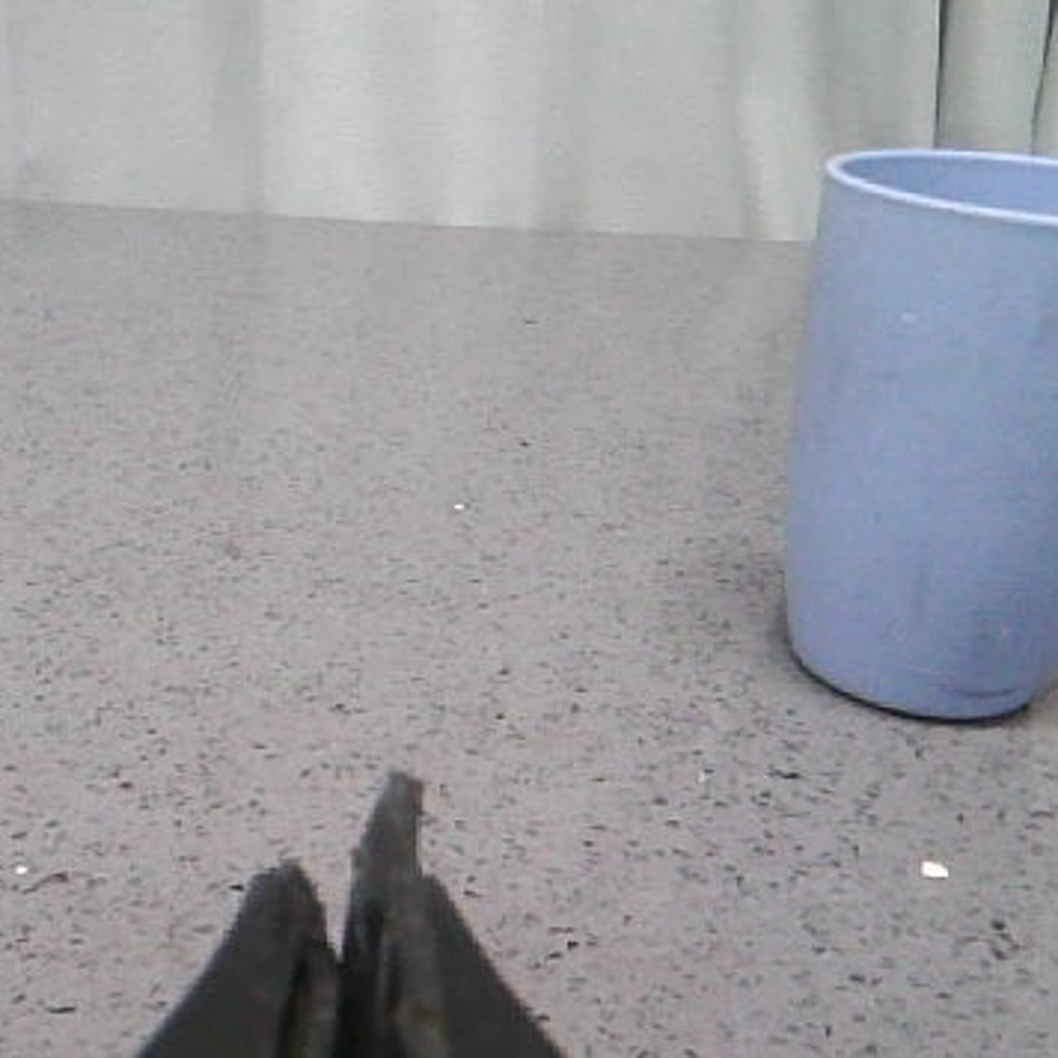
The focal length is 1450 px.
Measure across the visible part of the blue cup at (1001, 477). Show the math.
Actual size: about 12.1 cm
Opposite edges: (968, 718), (1047, 159)
Size in the image = sqrt((1047 - 968)^2 + (718 - 159)^2) = 565 px
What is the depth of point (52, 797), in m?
0.267
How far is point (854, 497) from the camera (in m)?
0.295
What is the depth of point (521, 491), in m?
0.421
